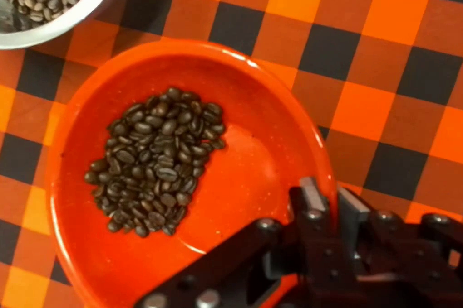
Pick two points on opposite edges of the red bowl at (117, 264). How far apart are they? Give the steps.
True size ≈ 14.1 cm
Edge pixels: (52, 230), (291, 94)
Size in pixels = sqrt((291 - 52)^2 + (230 - 94)^2) = 275 px
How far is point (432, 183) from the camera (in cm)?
26.8
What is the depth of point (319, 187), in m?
0.160
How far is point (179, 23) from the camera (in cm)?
28.6
